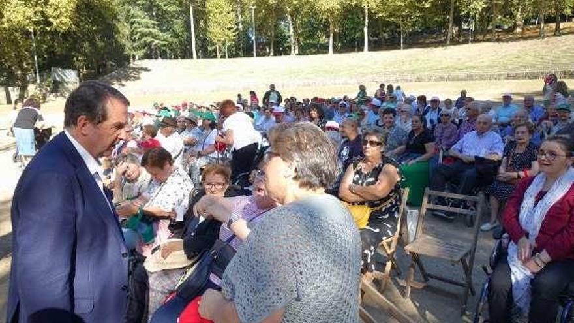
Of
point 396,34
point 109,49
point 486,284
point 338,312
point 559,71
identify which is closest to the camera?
point 338,312

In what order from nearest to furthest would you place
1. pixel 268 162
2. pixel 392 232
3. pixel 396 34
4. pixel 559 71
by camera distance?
pixel 268 162 < pixel 392 232 < pixel 559 71 < pixel 396 34

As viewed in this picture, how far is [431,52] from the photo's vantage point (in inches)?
1447

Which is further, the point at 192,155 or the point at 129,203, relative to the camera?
the point at 192,155

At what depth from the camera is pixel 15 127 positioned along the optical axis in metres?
10.5

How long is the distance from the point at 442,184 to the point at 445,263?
6.95 ft

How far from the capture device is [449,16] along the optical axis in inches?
1610

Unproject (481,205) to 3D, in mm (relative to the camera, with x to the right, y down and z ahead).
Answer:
(1856, 424, 4062)

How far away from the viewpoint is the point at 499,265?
11.5 ft

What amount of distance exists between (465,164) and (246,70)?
35.5 meters

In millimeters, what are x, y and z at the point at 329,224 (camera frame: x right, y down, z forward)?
(138, 208, 1395)

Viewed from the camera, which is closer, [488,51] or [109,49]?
[488,51]

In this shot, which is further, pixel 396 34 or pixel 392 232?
pixel 396 34

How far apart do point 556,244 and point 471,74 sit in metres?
26.0

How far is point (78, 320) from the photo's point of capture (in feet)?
5.83

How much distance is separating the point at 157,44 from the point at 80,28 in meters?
19.9

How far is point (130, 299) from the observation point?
3.30 m

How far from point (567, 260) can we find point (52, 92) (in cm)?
3595

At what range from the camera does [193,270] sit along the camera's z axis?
2824 millimetres

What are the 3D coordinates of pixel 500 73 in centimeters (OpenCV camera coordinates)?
(1266, -522, 2517)

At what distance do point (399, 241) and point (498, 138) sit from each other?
8.47 feet

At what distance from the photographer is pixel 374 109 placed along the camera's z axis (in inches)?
463

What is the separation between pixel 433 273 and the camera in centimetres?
484
